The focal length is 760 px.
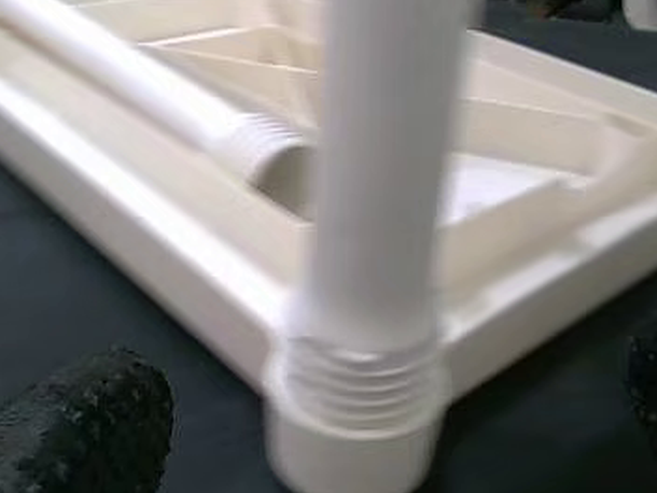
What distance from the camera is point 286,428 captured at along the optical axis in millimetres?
214

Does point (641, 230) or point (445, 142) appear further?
point (641, 230)

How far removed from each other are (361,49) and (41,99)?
1.118ft

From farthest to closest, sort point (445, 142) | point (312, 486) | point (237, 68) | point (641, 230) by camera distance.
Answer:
1. point (237, 68)
2. point (641, 230)
3. point (312, 486)
4. point (445, 142)

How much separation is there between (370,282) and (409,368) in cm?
2.8

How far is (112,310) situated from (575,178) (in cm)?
27.7

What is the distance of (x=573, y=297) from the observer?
0.28 meters

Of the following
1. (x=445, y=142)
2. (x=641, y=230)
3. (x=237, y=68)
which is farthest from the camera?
(x=237, y=68)

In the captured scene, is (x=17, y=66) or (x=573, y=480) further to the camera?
(x=17, y=66)

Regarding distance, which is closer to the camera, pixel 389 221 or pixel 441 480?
pixel 389 221

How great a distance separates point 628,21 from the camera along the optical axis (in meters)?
0.29

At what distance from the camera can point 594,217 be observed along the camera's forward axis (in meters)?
0.35

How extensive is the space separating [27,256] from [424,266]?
211mm

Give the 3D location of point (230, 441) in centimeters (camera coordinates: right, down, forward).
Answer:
(-3.2, 6.3, 24.1)

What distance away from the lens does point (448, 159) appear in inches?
6.96

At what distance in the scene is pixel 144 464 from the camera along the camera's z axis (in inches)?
3.50

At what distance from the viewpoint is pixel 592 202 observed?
1.127 feet

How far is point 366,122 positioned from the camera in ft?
0.55

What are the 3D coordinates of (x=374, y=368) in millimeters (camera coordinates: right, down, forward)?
(12, 32, 193)

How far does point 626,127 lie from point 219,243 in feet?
0.90

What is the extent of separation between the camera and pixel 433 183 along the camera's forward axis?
176 millimetres

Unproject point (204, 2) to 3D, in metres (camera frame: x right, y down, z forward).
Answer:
(-0.098, -0.193, 0.616)

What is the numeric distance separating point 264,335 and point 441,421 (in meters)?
0.07
